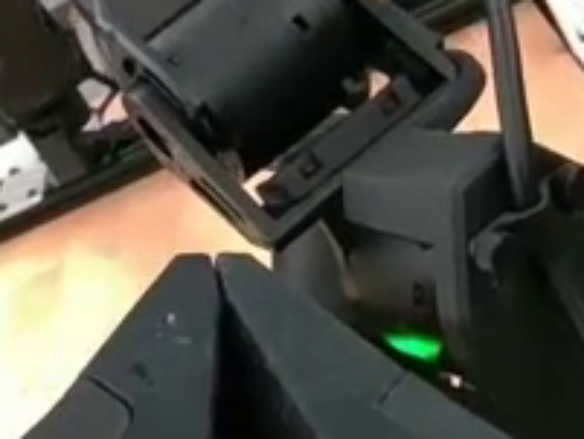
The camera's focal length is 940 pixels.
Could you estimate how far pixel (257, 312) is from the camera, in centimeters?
Around 8.9 centimeters.

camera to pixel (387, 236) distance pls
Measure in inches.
Around 9.7 inches.

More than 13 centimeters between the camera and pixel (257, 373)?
No.

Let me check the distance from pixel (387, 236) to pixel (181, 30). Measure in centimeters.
Around 9.4 centimeters.

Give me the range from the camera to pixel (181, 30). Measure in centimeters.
Around 28.6 centimeters.

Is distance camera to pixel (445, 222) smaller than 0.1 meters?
No.

